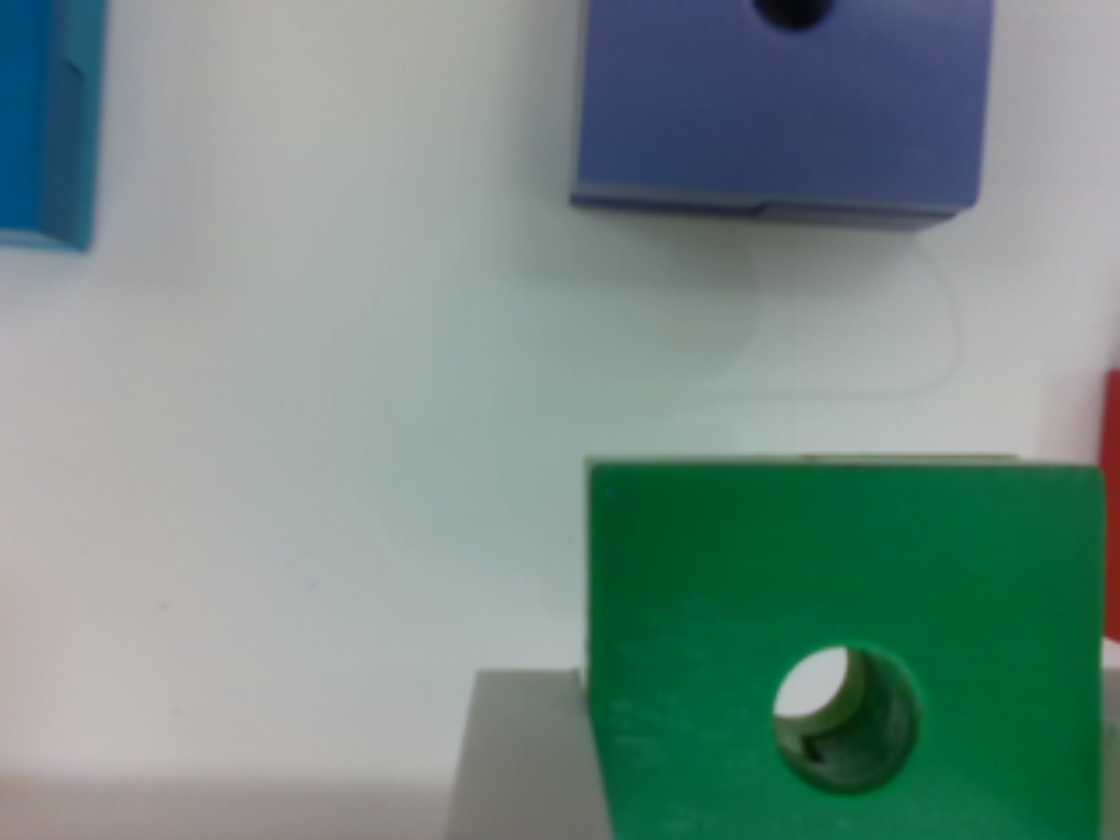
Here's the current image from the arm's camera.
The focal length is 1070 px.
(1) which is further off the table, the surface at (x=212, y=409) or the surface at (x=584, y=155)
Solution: The surface at (x=584, y=155) is higher.
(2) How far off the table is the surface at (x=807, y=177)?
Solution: It's 27 millimetres up.
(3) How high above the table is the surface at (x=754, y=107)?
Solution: Its height is 28 millimetres.
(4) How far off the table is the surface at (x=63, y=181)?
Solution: Its height is 17 millimetres.
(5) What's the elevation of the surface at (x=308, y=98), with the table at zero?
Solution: It's 0 millimetres up.
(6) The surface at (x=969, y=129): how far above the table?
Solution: It's 27 millimetres up.
